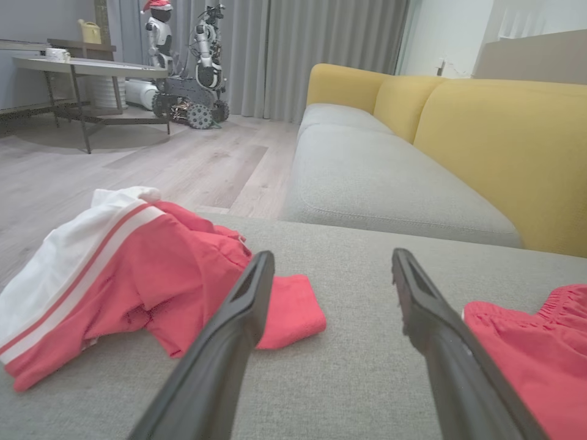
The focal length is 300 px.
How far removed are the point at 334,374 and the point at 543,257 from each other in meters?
0.443

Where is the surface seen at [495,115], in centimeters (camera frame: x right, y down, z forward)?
(64.3, -33.6, 88.8)

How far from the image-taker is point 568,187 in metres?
0.580

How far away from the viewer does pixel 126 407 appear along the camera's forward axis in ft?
0.679

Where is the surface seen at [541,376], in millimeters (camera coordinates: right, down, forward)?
(194, 123, 202)

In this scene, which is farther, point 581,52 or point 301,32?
point 301,32

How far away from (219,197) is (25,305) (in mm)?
1249

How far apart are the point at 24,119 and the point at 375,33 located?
3195 mm

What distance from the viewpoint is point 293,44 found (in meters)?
3.299

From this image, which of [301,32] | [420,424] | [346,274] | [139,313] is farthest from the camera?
[301,32]

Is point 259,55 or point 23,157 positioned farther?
point 259,55

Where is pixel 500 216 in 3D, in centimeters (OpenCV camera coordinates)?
(53.0, -1.0, 70.7)

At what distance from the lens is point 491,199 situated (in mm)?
833

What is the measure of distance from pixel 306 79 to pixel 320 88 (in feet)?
2.840

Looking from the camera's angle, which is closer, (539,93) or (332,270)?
(332,270)

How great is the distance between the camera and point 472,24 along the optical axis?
5.507 feet

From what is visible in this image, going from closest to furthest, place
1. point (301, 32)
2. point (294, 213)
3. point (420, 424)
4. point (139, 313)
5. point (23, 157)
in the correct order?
point (420, 424) → point (139, 313) → point (294, 213) → point (23, 157) → point (301, 32)

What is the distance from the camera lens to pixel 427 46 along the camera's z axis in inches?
92.41

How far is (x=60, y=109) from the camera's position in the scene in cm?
221.8

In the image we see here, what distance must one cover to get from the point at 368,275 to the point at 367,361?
0.414 feet

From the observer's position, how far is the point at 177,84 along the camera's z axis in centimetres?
278.9

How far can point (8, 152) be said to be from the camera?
1.694 meters

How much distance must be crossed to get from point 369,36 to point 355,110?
1.308 meters
